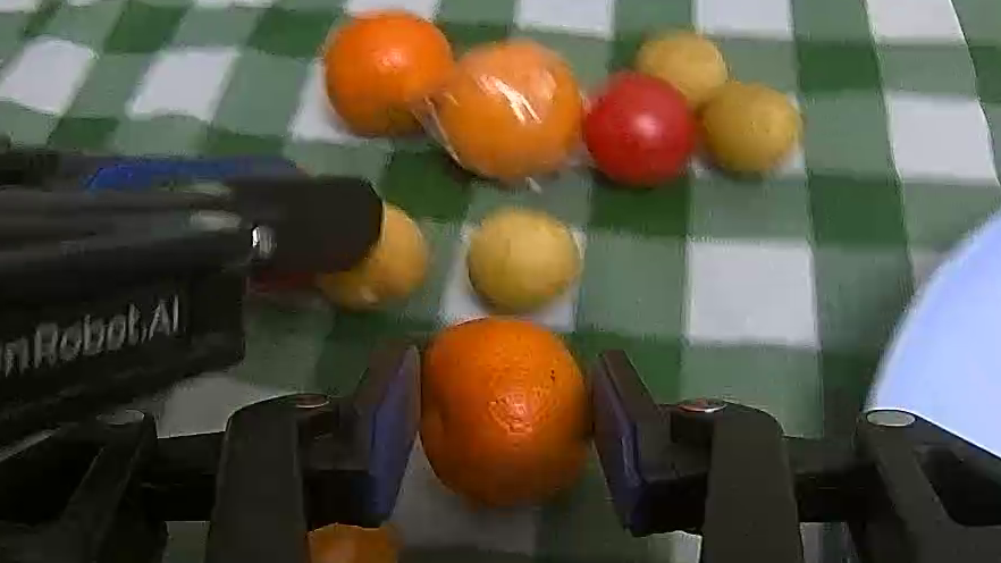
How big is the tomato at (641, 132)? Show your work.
Real span: about 3.1 cm
Endpoints: (590, 107), (689, 156)
Span in the image = sqrt((689 - 590)^2 + (156 - 107)^2) = 110 px
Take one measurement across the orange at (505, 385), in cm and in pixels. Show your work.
Real span: about 3.1 cm
Endpoints: (505, 319), (505, 505)
Span in the image = 505 - 319 = 186 px
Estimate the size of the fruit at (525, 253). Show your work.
Real span: about 2.7 cm
Endpoints: (475, 288), (565, 227)
Span in the image = sqrt((565 - 475)^2 + (288 - 227)^2) = 109 px
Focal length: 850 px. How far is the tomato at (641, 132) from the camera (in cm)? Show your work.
Distance from the camera = focal length * real span / span in the image = 850 * 3.1 / 110 = 24.0 cm
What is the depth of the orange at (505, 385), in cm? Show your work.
Distance from the camera = focal length * real span / span in the image = 850 * 3.1 / 186 = 14.2 cm
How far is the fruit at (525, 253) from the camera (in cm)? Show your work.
Distance from the camera = focal length * real span / span in the image = 850 * 2.7 / 109 = 21.1 cm
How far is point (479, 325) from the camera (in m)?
0.14
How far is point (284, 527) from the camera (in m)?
0.07
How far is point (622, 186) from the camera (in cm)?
23.8
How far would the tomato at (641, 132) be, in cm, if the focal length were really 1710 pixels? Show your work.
Distance from the camera = focal length * real span / span in the image = 1710 * 3.1 / 110 = 48.2 cm
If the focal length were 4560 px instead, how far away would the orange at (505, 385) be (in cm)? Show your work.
Distance from the camera = focal length * real span / span in the image = 4560 * 3.1 / 186 = 76.0 cm
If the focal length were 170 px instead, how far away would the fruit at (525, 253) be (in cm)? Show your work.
Distance from the camera = focal length * real span / span in the image = 170 * 2.7 / 109 = 4.2 cm
